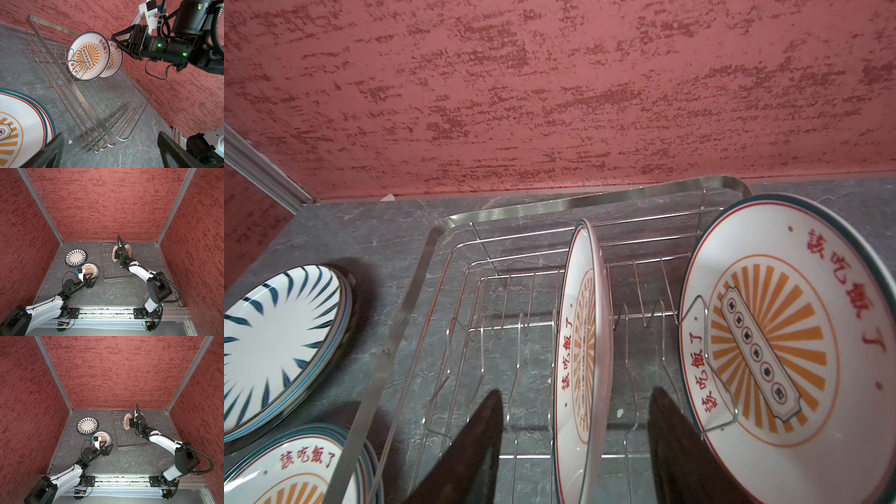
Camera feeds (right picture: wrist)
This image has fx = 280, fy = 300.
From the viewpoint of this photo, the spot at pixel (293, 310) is 401 mm away.
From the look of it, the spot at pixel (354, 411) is 331 mm from the camera.
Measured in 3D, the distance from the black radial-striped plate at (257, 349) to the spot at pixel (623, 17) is 569 mm.
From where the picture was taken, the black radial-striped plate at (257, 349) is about 379 mm away.
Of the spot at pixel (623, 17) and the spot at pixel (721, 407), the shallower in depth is the spot at pixel (721, 407).
